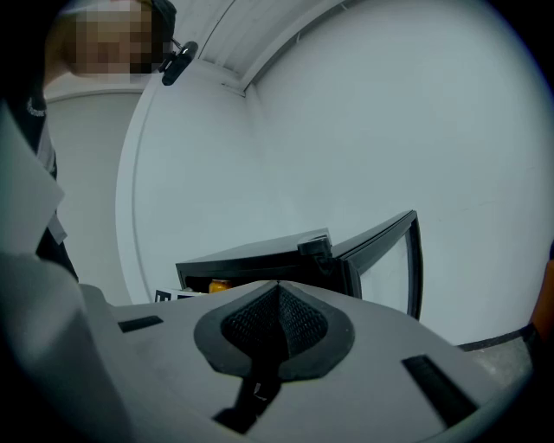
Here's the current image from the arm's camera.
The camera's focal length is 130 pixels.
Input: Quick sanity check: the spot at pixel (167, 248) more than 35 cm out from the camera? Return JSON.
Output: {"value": true}
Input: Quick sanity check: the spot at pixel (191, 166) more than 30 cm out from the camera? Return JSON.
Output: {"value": true}
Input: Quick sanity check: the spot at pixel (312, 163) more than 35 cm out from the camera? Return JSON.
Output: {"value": true}
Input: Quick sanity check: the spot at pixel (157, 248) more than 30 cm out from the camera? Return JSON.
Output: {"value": true}
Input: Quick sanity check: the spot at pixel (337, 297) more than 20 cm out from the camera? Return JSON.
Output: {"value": false}
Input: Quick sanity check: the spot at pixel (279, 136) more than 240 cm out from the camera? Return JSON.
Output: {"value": false}
